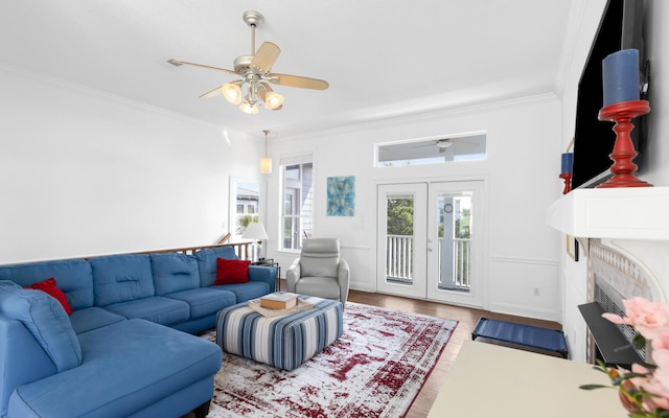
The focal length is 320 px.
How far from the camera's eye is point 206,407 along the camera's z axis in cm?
210

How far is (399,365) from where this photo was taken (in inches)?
112

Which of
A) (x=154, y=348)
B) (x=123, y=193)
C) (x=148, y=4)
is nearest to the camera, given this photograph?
(x=154, y=348)

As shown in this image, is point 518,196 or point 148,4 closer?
point 148,4

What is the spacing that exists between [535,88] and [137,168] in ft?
17.2

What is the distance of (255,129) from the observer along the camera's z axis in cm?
589

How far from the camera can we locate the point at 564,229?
1.05m

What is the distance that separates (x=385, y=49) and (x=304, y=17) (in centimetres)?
86

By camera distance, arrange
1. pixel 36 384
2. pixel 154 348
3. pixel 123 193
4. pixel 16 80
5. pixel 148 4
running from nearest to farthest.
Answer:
pixel 36 384 < pixel 154 348 < pixel 148 4 < pixel 16 80 < pixel 123 193

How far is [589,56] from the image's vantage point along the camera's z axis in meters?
1.63

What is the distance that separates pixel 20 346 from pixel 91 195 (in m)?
2.86

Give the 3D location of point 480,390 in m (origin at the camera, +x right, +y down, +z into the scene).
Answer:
(0.45, 0.56, 1.01)

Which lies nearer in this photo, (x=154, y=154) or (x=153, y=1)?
(x=153, y=1)

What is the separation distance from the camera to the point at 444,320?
4.04 meters

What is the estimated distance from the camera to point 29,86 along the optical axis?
354 centimetres

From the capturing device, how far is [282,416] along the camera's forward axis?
2.11 meters

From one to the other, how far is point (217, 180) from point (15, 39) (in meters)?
3.04

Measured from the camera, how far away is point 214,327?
3572 mm

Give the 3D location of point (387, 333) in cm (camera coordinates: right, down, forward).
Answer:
(58, 137, 354)

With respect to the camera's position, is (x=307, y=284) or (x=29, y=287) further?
(x=307, y=284)

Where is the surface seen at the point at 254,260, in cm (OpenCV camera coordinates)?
(-146, 95, 593)

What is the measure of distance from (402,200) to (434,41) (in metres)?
2.73

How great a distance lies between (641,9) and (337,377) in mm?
2695
